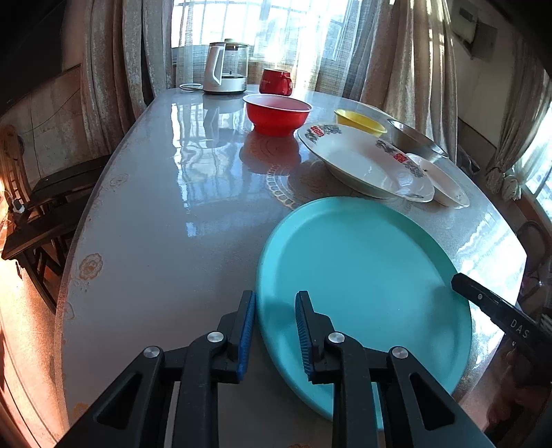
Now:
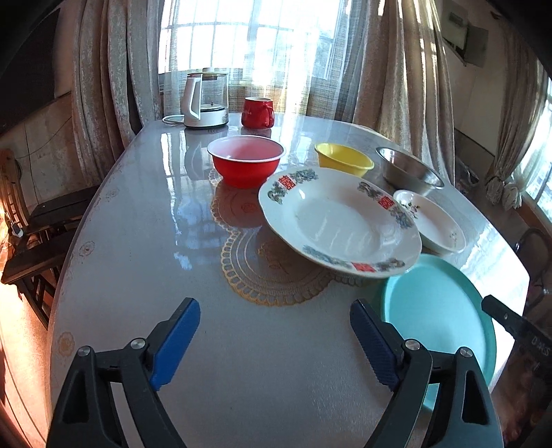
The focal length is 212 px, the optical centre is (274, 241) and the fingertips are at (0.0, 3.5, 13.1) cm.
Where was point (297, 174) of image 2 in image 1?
[324, 127]
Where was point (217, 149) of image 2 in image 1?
[252, 99]
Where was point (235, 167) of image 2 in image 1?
[270, 115]
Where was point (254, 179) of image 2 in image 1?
[285, 127]
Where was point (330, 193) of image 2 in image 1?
[352, 146]
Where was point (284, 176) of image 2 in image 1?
[314, 126]
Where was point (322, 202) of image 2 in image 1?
[346, 152]
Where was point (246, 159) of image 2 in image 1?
[282, 108]
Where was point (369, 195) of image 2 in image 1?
[386, 151]
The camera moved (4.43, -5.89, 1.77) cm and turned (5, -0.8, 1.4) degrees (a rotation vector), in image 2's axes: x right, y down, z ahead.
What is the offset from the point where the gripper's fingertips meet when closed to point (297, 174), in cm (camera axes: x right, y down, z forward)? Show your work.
Match in image 1: (324, 127)
Lens distortion: too large to triangulate
Depth by eye ≈ 27.2 cm
Right of the camera ≈ 3.0 cm
Down from the camera ≈ -8.8 cm
Offset = (right, down, depth) - fingertips = (3.0, -8.8, 27.2) - (0.0, 3.5, 13.1) = (3.0, -12.3, 14.1) cm
Between the fingers? no
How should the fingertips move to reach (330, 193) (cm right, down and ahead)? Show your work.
Match in image 1: (352, 146)
Lens distortion: too large to triangulate
Depth by eye ≈ 28.4 cm
Right of the camera ≈ 7.8 cm
Down from the camera ≈ -6.7 cm
Offset = (right, down, depth) - fingertips = (7.8, -6.7, 28.4) - (0.0, 3.5, 13.1) = (7.8, -10.2, 15.3) cm
Between the fingers? no
